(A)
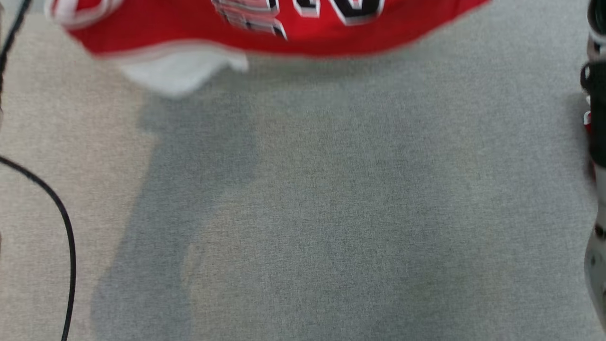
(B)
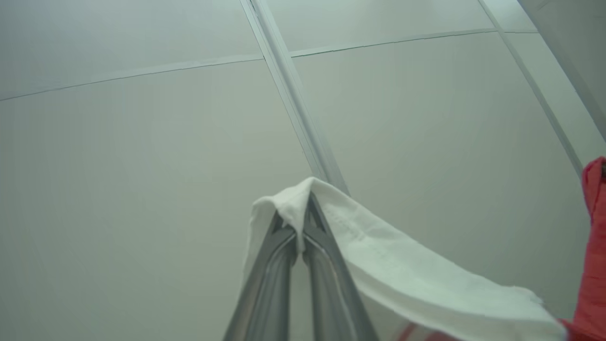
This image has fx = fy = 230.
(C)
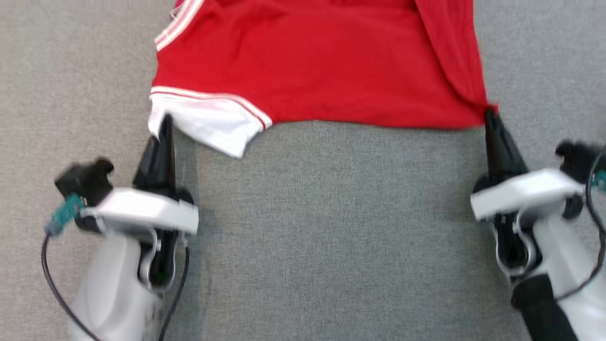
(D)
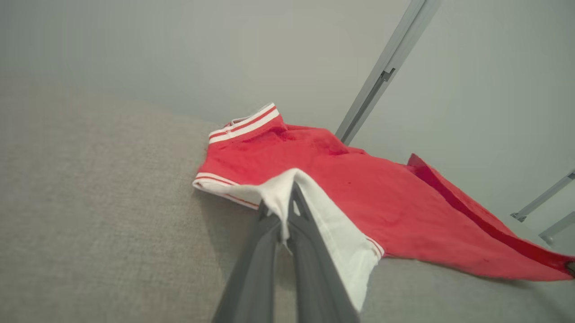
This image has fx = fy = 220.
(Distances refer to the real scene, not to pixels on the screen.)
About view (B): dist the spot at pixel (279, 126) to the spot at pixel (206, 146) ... 142 millimetres.
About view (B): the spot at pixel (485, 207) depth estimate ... 515 millimetres.
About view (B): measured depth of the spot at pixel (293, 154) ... 448 millimetres.
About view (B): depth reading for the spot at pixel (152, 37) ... 455 millimetres.
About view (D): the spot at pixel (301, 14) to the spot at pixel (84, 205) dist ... 502 millimetres.
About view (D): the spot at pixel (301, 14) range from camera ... 454 millimetres.
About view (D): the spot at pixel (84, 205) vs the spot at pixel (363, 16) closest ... The spot at pixel (84, 205).
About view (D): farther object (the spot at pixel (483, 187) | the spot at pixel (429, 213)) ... The spot at pixel (483, 187).
